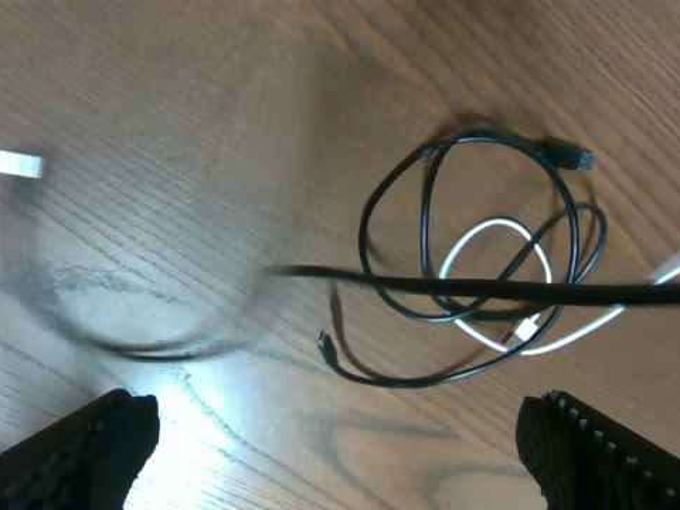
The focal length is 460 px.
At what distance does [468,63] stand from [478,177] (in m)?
0.07

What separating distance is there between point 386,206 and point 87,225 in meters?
0.18

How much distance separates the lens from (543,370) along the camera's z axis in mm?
342

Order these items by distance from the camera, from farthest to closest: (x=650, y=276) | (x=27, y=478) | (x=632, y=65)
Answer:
(x=650, y=276)
(x=632, y=65)
(x=27, y=478)

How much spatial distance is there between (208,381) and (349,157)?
17.0cm

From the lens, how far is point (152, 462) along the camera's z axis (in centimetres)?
30.4

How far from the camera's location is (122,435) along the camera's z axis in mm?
89

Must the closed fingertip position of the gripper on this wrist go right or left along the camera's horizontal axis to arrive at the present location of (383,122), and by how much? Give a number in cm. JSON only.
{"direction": "right", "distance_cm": 2.8}

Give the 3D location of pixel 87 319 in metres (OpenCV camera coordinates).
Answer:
(-0.154, 0.039, 0.279)

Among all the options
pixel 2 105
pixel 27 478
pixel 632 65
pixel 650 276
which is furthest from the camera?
pixel 650 276

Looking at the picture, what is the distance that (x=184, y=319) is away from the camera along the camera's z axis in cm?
28.9

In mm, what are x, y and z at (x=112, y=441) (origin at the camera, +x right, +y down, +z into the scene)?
(-43, 35, 86)

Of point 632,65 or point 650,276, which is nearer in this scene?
point 632,65

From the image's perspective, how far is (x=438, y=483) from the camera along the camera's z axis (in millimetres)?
346

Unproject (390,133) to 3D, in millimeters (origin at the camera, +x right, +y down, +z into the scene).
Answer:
(31, -76, 288)

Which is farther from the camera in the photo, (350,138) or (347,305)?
(347,305)

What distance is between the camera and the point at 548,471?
93mm

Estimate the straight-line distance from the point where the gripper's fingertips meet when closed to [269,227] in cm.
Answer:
20.3

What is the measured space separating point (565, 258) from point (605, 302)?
0.166 ft

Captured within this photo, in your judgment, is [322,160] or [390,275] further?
[390,275]

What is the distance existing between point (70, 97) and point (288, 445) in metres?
0.26

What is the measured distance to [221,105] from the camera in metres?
0.27

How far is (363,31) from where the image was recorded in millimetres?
273

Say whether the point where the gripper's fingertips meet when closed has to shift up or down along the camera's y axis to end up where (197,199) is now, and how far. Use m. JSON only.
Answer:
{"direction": "up", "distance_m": 0.067}

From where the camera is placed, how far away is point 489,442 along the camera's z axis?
34.7 centimetres

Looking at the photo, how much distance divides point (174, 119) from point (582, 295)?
302 millimetres

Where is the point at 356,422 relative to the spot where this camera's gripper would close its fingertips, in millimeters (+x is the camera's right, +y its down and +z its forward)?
(12, 84, 229)
